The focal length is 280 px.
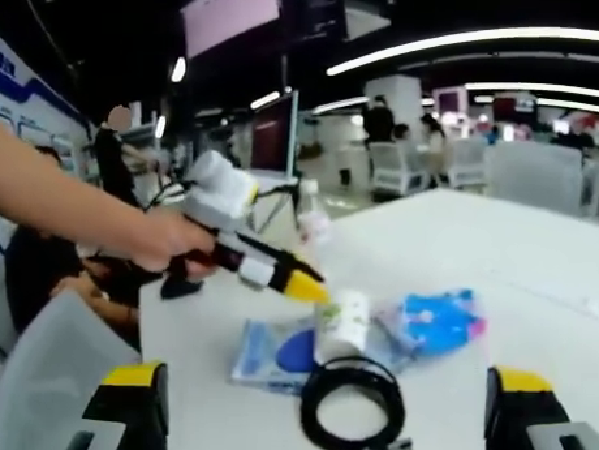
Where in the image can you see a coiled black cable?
[352, 406]

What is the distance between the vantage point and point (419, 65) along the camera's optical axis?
4424 millimetres

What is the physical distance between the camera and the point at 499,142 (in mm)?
1004

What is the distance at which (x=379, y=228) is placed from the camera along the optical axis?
28.52 inches

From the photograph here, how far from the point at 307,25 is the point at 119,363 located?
81.5 cm

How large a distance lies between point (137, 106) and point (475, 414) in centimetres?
498.7

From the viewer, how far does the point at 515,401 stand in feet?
0.180

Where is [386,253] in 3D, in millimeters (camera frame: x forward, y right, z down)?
(575, 187, 61)

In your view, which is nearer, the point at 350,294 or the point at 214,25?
the point at 350,294

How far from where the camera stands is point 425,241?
1.972ft

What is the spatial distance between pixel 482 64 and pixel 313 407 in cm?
602.5

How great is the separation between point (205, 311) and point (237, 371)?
18.7 cm

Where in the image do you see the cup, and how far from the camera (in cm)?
(345, 321), 28.0 cm

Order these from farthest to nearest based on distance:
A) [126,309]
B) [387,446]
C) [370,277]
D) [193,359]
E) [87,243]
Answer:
[126,309] → [370,277] → [193,359] → [87,243] → [387,446]

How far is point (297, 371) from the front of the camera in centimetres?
29.2

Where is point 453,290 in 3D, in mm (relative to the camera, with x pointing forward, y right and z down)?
(397, 255, 105)

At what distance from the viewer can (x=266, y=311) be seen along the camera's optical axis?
1.421 ft

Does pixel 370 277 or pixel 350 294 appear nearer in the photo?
pixel 350 294

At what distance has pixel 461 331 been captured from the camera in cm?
28.2
